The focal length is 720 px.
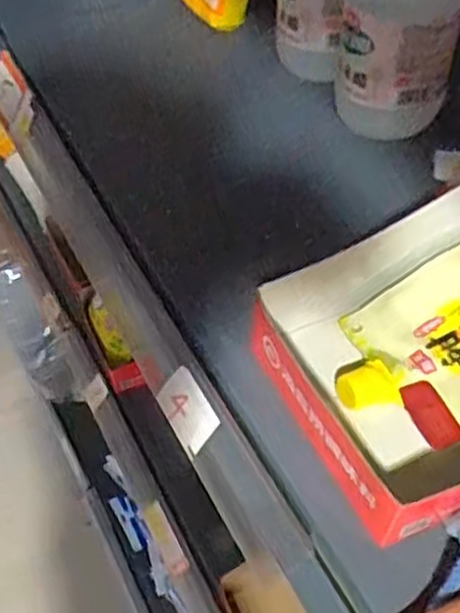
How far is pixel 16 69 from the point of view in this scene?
662mm

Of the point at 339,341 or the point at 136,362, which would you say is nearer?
the point at 339,341

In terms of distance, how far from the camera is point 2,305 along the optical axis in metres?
1.68

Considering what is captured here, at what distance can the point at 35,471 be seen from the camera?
64.12 inches

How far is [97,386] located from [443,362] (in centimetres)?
64.5

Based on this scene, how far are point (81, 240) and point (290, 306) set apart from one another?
2.644 feet

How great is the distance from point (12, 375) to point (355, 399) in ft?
4.14

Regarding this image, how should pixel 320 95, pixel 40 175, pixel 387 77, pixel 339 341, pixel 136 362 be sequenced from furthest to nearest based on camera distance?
pixel 40 175 > pixel 136 362 > pixel 320 95 > pixel 387 77 > pixel 339 341

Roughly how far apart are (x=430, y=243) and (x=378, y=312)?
2.15 inches

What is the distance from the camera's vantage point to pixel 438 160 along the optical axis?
0.61 meters

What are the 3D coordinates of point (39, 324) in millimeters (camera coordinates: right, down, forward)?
(-401, 39, 1497)

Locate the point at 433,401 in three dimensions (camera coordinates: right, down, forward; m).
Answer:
(0.121, 0.057, 0.442)

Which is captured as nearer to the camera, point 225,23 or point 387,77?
point 387,77

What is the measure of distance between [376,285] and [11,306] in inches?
51.21

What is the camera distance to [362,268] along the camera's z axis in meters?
0.47

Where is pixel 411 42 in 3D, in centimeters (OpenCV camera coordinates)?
(13.0, -19.0, 55.3)

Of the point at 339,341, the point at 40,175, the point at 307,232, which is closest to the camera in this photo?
the point at 339,341

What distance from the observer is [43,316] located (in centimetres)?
147.6

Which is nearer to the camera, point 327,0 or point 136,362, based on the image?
point 327,0

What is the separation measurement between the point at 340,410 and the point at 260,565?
1.284 ft

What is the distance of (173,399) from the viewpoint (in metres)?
0.48

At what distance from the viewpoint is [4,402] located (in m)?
1.60

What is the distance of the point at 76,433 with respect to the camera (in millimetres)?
1516
